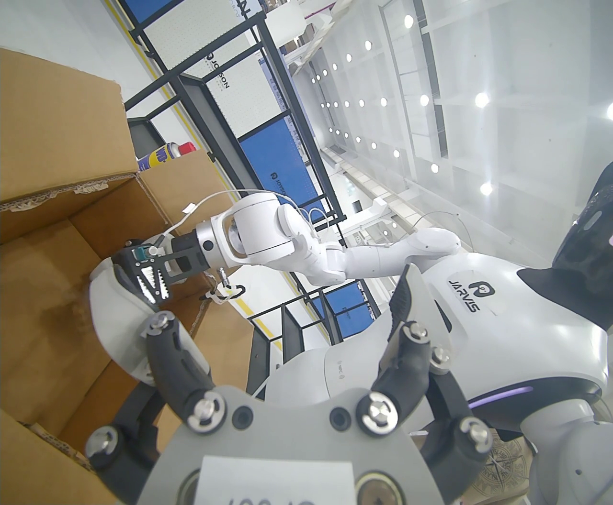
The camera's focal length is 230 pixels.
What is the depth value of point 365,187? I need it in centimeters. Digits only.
684.0
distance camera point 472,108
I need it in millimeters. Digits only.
4119
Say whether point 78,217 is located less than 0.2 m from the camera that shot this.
No.
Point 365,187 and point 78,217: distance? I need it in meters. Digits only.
7.244
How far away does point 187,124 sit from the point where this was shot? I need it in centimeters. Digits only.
238.5
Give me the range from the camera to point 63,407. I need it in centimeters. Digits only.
25.3
